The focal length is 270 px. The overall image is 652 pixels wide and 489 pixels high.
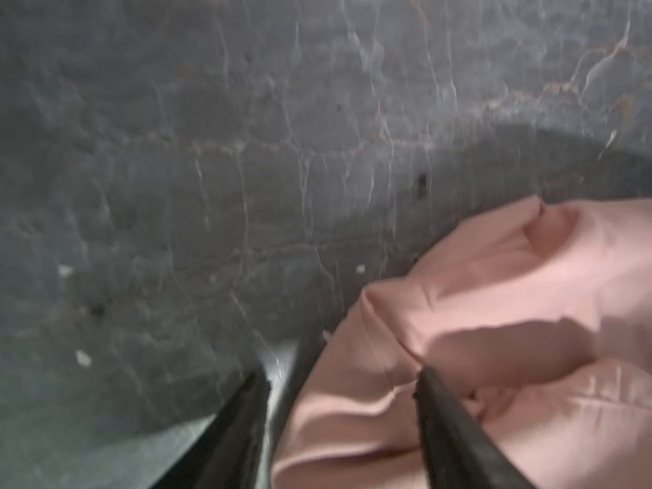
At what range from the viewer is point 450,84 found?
99 mm

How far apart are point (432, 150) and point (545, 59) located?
0.067 m

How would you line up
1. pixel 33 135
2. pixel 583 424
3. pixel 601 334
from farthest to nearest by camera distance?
pixel 601 334 > pixel 583 424 > pixel 33 135

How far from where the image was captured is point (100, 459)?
3.54 inches

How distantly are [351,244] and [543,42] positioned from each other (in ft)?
0.378

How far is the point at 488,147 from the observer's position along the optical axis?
0.356 feet

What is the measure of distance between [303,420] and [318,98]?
0.097 meters

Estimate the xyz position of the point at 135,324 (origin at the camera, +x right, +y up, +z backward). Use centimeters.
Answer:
(-5.6, -2.2, -8.5)

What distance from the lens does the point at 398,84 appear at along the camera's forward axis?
0.307 ft

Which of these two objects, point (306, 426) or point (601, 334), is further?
point (601, 334)

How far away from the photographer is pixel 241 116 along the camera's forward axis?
0.083 m

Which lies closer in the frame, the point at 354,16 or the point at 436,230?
the point at 354,16

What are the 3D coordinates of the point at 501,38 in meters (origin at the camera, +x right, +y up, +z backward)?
(0.070, 0.076, -0.101)

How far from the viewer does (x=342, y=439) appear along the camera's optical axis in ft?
0.295

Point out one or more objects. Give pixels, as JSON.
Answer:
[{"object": "pink shorts", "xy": [503, 296]}]

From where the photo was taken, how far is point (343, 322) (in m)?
0.101

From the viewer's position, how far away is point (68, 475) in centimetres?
8.8

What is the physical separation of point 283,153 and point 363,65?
0.039 meters
